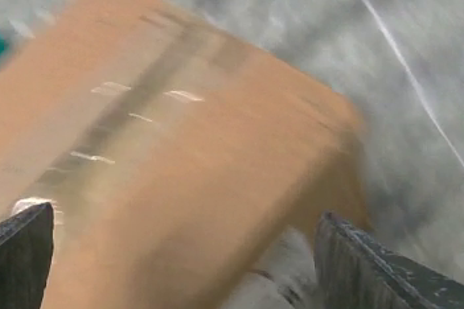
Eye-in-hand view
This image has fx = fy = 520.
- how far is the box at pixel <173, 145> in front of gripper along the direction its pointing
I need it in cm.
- 4.9 cm
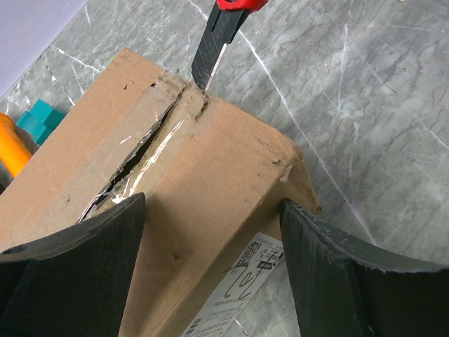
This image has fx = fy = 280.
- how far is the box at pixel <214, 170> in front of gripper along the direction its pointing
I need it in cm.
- 1.0 cm
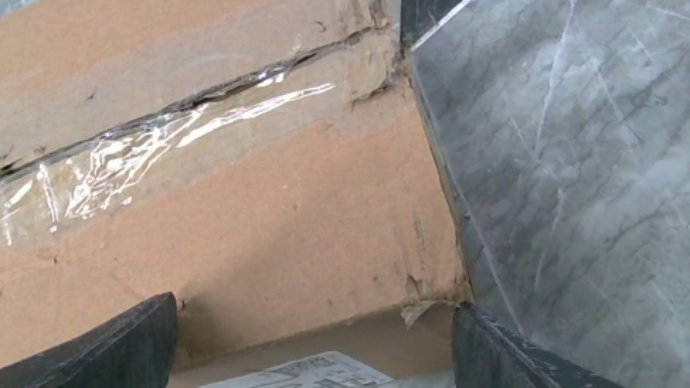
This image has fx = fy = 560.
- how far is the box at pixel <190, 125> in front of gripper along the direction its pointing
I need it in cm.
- 5.5 cm
